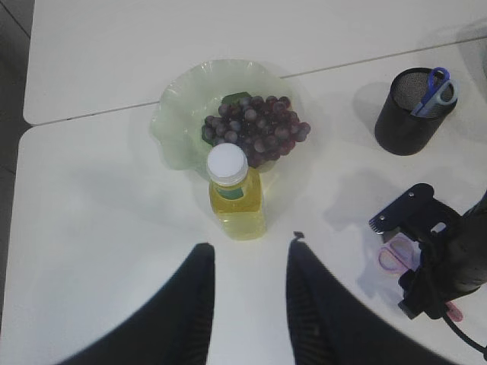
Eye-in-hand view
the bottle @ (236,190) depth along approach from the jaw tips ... 10.3 in.
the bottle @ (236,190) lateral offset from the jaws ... 0.5 in left.
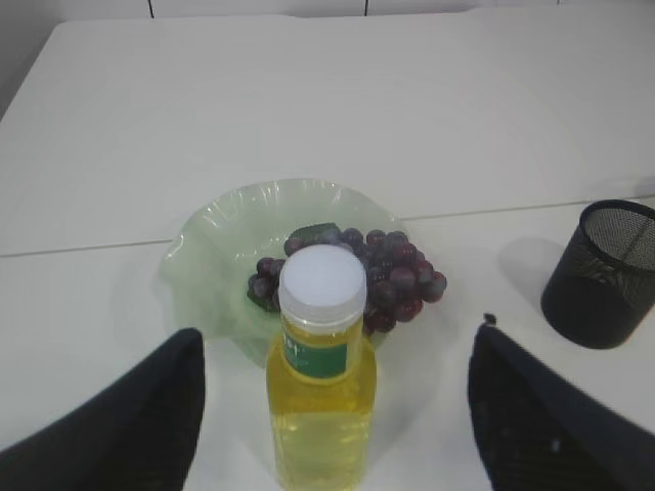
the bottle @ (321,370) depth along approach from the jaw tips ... 4.3 in.
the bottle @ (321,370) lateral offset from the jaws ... 0.3 in left.
